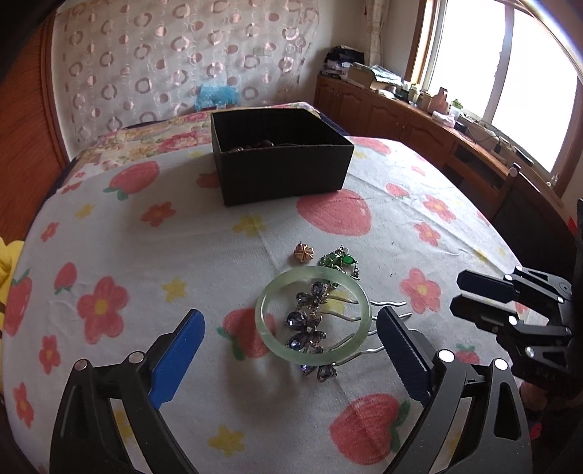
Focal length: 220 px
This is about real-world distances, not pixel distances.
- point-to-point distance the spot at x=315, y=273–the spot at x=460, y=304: 10.6 centimeters.
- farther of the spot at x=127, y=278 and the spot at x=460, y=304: The spot at x=127, y=278.
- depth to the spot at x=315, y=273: 15.2 centimeters.
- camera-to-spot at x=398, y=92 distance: 132.3 centimeters.
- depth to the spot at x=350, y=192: 24.1 centimeters.
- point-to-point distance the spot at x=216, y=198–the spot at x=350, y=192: 14.4 centimeters.
